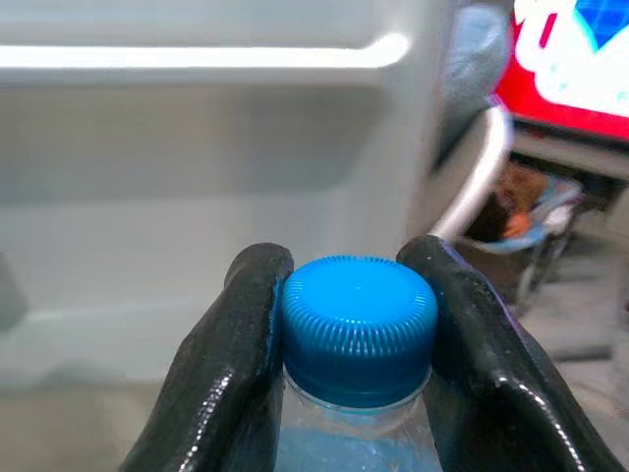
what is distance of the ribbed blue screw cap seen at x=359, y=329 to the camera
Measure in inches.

It's roughly 2.6in from the lens.

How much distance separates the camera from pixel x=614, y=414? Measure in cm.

The depth is 91.0cm.

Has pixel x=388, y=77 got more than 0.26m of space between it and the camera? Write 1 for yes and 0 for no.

0

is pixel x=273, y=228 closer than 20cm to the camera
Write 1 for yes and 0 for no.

0

